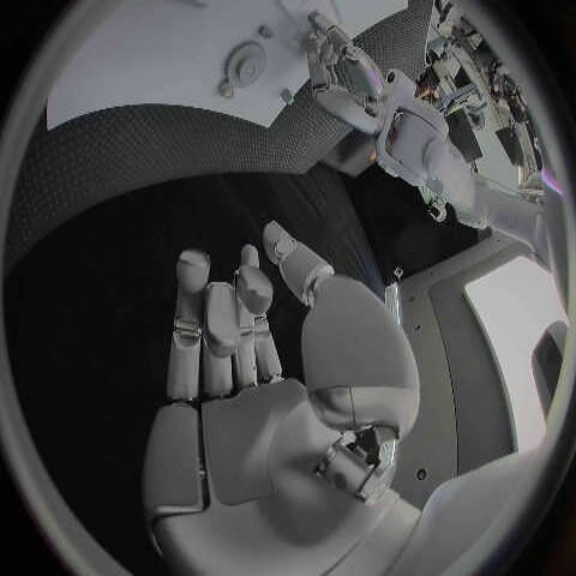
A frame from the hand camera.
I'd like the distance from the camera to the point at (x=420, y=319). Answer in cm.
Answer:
230.4 cm
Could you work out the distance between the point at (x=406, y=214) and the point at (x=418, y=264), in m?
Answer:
0.926 m
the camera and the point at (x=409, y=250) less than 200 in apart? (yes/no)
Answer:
yes
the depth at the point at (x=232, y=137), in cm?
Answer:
27.1 cm
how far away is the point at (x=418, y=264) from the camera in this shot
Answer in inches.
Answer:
106.0 in
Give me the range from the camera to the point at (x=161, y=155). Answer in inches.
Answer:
7.3 in
